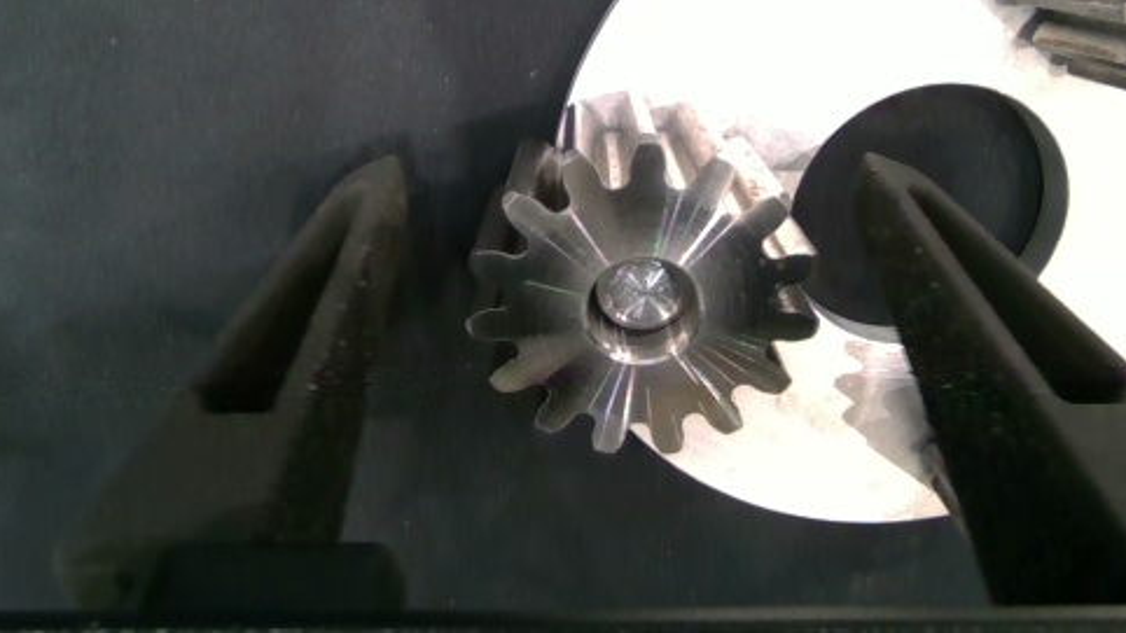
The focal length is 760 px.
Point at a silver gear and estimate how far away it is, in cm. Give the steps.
Pixel: (645, 314)
Edge pixels: (587, 415), (715, 140)
Span in pixels = sqrt((715 - 587)^2 + (415 - 140)^2) = 303 px
Actual span: about 4.4 cm
Depth = focal length * actual span / span in pixels = 760 * 4.4 / 303 = 11.0 cm
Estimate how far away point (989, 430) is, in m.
0.086
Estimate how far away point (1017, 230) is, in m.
0.144
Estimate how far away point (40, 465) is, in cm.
16.4
